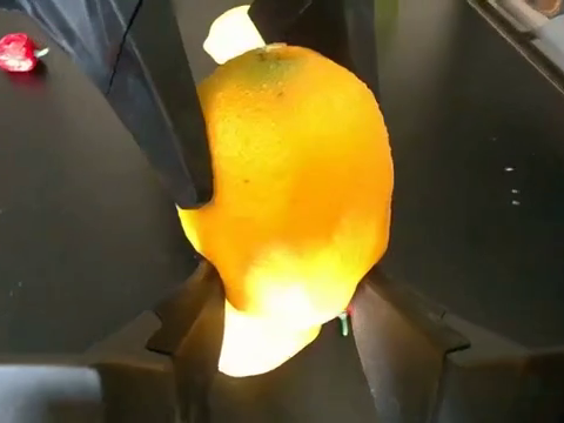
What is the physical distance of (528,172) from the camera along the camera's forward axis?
0.337m

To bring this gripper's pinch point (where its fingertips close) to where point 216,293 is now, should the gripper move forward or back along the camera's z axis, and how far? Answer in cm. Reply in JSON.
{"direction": "back", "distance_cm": 2.3}

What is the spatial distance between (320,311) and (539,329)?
0.792 ft

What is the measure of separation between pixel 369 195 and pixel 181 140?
0.045 metres

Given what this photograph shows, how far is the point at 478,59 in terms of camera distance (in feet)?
1.336

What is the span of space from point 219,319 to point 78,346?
0.183m

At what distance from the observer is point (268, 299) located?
9.4 centimetres

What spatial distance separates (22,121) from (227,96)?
30.3 centimetres

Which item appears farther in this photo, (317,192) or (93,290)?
(93,290)

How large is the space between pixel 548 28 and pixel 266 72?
2.397 feet

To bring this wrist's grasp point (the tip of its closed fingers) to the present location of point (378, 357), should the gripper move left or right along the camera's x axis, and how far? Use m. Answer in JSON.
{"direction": "right", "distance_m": 0.019}

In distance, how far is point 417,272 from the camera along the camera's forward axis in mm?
277

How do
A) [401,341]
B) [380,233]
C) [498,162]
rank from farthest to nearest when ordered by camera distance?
1. [498,162]
2. [380,233]
3. [401,341]

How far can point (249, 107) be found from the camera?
0.271 ft

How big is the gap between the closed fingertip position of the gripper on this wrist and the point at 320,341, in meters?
0.150

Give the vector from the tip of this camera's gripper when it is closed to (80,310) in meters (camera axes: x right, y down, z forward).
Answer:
(-0.132, 0.044, 0.124)

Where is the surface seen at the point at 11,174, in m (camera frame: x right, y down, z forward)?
(-0.208, -0.029, 0.276)

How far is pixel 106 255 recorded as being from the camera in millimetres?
254

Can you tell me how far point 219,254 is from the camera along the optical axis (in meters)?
0.093

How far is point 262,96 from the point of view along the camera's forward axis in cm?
8.3

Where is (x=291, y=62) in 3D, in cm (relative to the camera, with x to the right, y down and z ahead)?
(0.2, -3.4, 8.8)

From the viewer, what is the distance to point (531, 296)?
0.279 meters

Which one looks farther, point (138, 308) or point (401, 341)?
point (138, 308)

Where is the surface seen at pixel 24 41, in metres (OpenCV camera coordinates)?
(-0.226, -0.149, 0.316)

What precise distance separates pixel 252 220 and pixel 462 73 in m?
0.386

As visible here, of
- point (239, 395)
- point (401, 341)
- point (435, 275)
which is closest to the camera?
point (401, 341)
